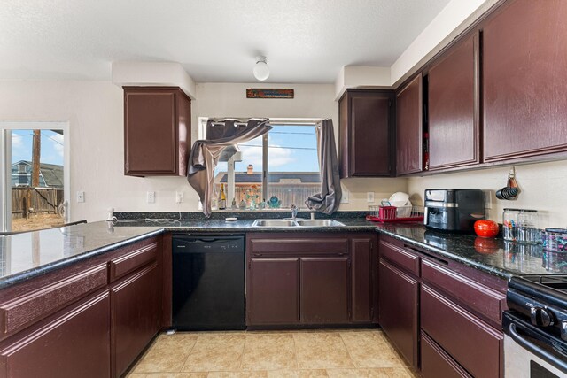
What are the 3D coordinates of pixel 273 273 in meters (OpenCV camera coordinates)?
(-0.09, 0.70, 2.21)

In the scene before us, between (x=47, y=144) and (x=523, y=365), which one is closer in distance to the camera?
(x=523, y=365)

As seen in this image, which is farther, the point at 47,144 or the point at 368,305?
the point at 47,144

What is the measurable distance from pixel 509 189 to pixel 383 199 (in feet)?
4.25

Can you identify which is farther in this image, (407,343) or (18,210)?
(18,210)

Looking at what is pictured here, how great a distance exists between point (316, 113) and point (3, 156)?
3311 millimetres

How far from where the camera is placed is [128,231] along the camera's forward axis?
1981 mm

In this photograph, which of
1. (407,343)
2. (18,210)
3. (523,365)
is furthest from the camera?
(18,210)

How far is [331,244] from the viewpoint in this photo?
7.30 ft

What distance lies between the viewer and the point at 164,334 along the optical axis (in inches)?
86.8

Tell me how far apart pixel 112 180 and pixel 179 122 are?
101cm

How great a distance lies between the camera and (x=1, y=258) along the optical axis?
1.14 metres

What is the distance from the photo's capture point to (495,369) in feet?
3.37

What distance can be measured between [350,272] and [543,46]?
180 centimetres

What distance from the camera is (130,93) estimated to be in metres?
2.48

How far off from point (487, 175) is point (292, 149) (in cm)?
180

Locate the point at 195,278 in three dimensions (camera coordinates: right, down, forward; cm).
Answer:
(-73, 74, 220)

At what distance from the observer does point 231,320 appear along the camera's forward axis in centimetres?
220

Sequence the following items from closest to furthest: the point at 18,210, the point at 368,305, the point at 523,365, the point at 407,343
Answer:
the point at 523,365 < the point at 407,343 < the point at 368,305 < the point at 18,210

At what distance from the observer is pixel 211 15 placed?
1.79m

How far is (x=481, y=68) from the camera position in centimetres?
150

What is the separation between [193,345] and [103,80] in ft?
9.01

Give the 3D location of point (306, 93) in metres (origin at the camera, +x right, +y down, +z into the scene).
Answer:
(0.26, -1.06, 2.91)
